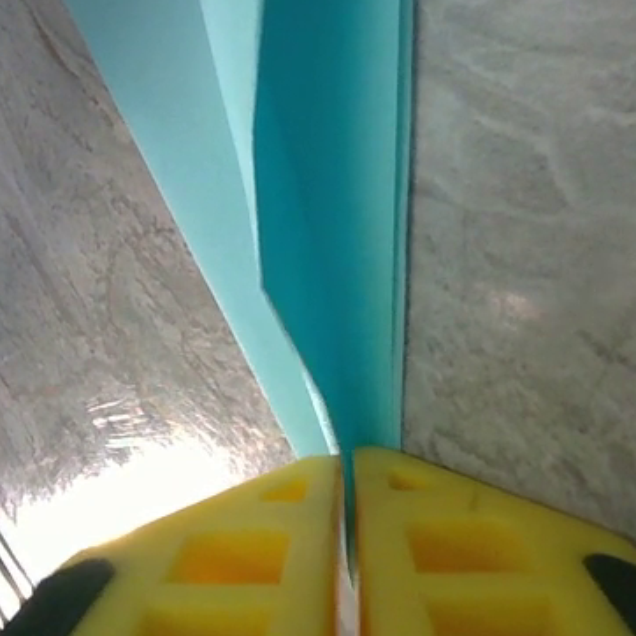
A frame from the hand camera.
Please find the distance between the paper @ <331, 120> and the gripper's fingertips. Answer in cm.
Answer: About 4.9 centimeters
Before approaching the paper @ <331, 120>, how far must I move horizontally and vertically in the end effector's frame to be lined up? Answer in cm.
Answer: Left: 0.3 centimeters, up: 4.7 centimeters
